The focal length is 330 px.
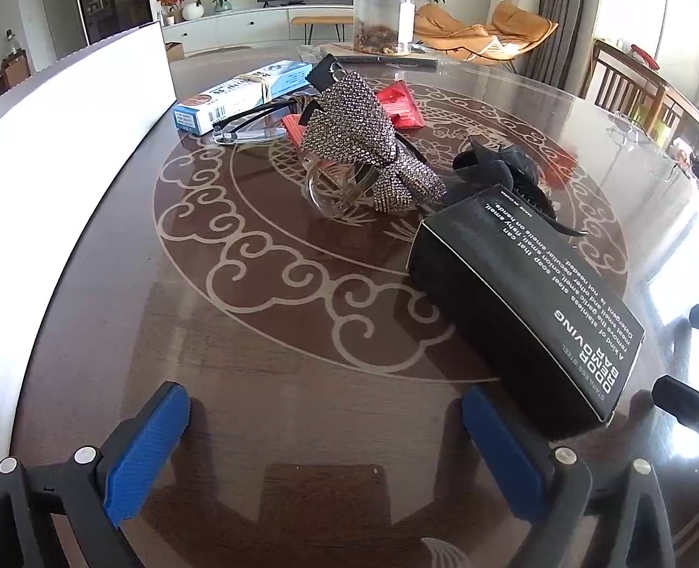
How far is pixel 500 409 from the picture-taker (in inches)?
3.62

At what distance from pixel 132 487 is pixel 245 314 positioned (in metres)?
0.086

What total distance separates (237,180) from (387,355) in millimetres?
142

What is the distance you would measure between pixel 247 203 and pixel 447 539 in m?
0.189

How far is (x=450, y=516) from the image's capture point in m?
0.090

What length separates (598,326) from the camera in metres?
0.099

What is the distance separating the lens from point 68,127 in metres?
0.127

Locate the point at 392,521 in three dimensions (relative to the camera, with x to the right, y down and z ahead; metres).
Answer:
(0.016, 0.080, 0.089)

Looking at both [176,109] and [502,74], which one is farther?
[502,74]

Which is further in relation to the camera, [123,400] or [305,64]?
[305,64]

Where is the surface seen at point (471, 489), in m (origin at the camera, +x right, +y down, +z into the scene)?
(0.047, 0.074, 0.096)

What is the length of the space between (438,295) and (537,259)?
0.045 metres

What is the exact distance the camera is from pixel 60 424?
92 millimetres

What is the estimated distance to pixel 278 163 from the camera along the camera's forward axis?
0.203 metres

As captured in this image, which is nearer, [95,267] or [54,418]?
[54,418]

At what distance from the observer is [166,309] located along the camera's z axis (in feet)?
0.436

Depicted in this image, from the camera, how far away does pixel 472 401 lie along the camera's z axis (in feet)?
0.348
